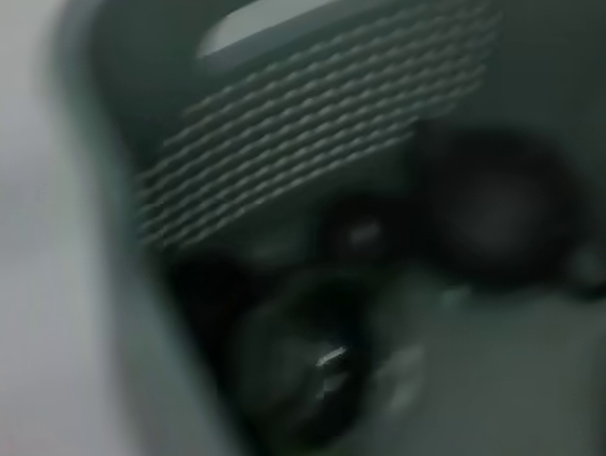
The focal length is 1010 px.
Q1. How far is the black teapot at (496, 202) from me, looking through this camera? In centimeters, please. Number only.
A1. 46.2

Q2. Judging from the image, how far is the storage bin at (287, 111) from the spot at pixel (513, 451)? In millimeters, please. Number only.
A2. 178

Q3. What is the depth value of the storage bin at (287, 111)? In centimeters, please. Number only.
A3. 41.8

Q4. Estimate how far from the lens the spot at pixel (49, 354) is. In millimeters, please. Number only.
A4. 443

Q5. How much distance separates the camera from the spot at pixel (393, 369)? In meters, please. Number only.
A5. 0.462

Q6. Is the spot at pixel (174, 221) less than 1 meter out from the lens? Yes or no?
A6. yes

